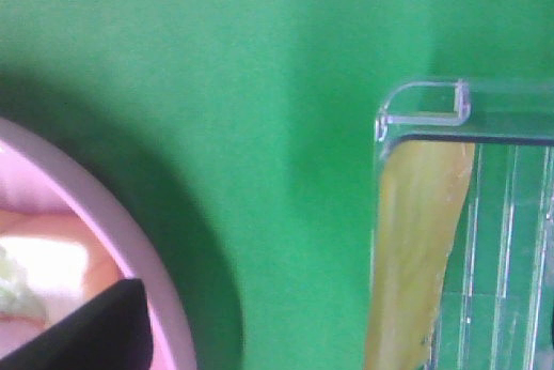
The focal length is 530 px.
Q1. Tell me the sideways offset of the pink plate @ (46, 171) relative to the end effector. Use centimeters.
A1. 9.2 cm left, roughly.

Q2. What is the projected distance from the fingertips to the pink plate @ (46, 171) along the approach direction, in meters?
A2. The pink plate @ (46, 171): 0.058 m.

